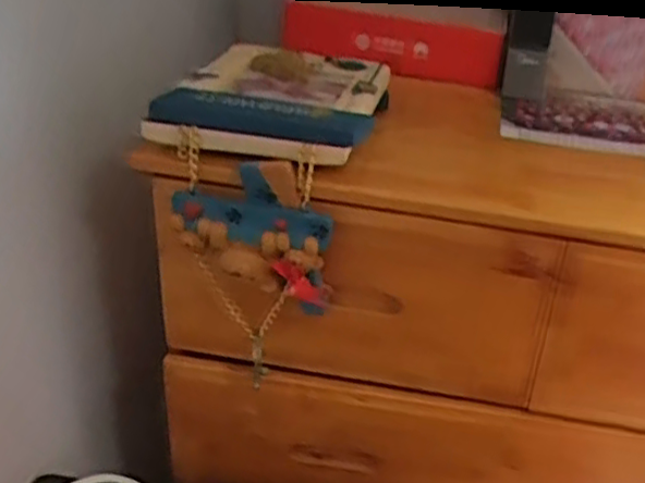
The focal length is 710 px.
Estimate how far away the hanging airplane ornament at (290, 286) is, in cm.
65.6
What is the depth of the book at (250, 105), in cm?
70.2
